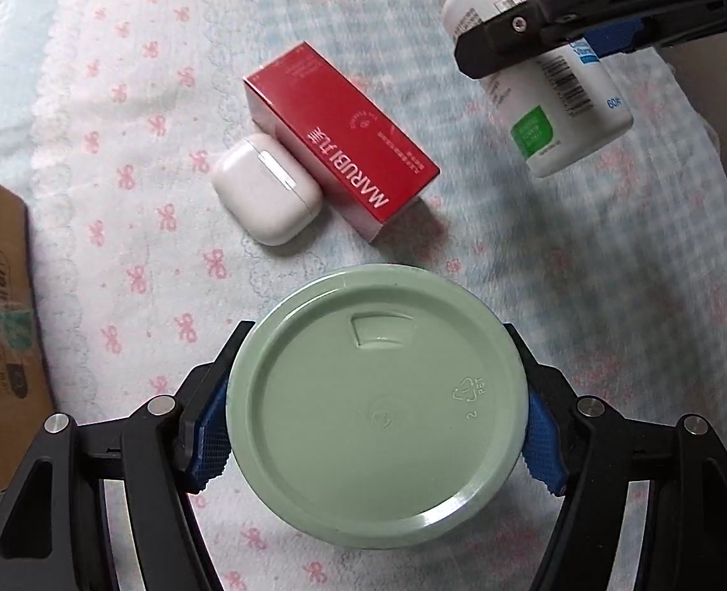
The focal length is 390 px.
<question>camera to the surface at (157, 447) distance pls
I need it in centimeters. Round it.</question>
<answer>Close to 7 cm.</answer>
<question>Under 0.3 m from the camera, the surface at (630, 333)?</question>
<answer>yes</answer>
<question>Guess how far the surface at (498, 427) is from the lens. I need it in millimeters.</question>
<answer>86 mm.</answer>
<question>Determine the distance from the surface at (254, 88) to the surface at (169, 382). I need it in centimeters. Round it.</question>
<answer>Roughly 15 cm in a straight line.</answer>
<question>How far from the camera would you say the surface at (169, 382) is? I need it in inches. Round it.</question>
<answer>Its depth is about 7 in.</answer>
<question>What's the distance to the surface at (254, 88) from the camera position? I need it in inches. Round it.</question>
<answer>The camera is 6 in from the surface at (254, 88).</answer>
